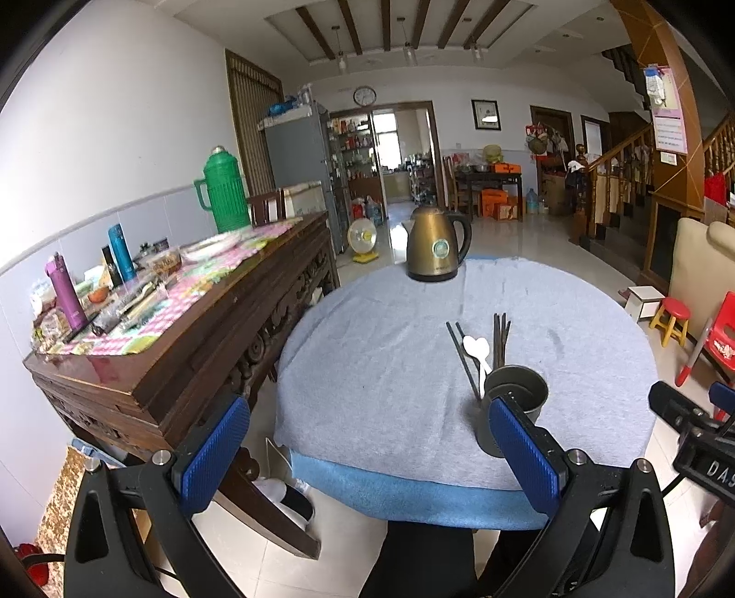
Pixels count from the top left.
Is it the spot at [293, 147] or the dark wooden sideboard at [184, 322] that's closer to the camera? Answer in a sentence.
Answer:
Of the spot at [293, 147] and the dark wooden sideboard at [184, 322], nearest the camera position is the dark wooden sideboard at [184, 322].
distance from camera to the spot at [310, 136]? Answer in a sentence.
Answer:
Relative to the camera, the spot at [310, 136] sits at a depth of 2.52m.
Find which of the spot at [149, 434] and the spot at [442, 279] lies farther from the camera. Answer in a sentence.
Answer:
Seen from the camera, of the spot at [149, 434] and the spot at [442, 279] the further one is the spot at [442, 279].
distance from camera to the spot at [525, 175]? Answer in a sentence.
Answer:
The camera sees the spot at [525, 175] at a depth of 3.89m.
how far away is the spot at [284, 133] from the camera in this shot
Answer in a sentence.
Answer:
The distance from the camera to the spot at [284, 133] comes out to 2.50m.
How far is the spot at [466, 118] from where the picture was taken? Answer in a sentence.
Answer:
The distance between the lens and the spot at [466, 118] is 3.56m.
